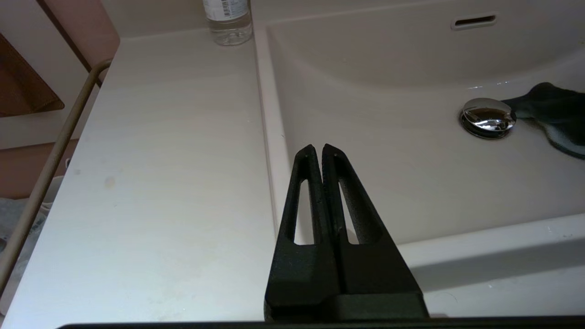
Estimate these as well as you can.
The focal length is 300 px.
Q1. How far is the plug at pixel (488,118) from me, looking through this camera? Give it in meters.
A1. 0.408

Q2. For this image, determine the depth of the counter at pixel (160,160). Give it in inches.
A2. 12.7

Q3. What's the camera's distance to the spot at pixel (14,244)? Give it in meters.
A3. 0.325

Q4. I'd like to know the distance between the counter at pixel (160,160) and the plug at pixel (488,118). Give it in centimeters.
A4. 43.2

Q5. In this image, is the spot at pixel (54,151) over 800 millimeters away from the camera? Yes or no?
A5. no

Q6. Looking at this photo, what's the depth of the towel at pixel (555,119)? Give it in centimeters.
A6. 39.0

